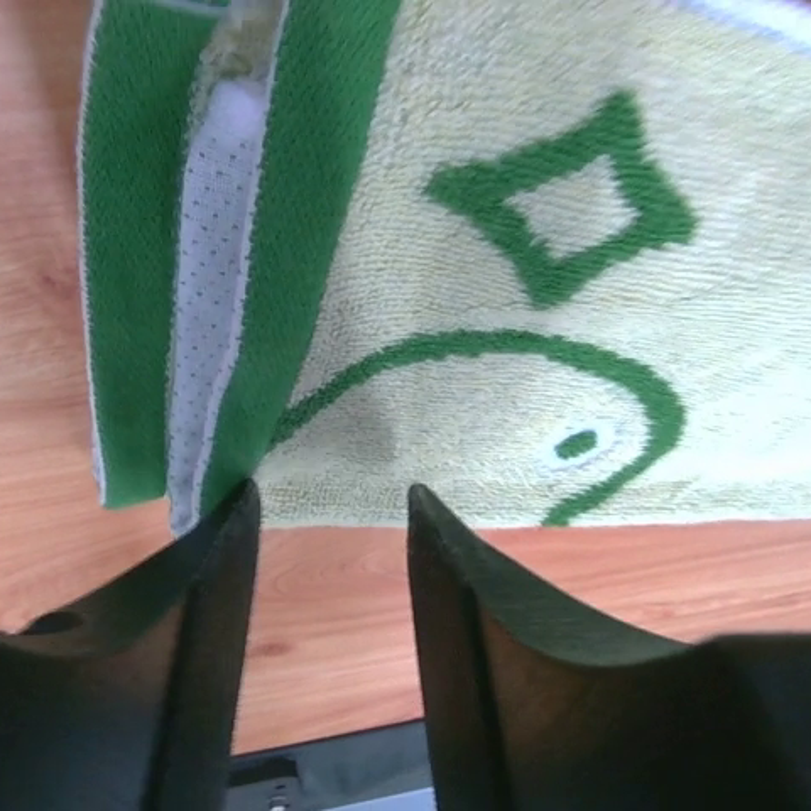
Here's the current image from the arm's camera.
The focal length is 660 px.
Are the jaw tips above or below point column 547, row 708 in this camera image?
In the camera image, the jaw tips are above point column 547, row 708.
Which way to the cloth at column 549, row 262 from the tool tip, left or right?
My answer: right.
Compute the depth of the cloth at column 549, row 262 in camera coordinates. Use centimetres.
About 12.1 cm from the camera.
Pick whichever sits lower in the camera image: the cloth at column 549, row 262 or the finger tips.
The finger tips are lower in the camera image.
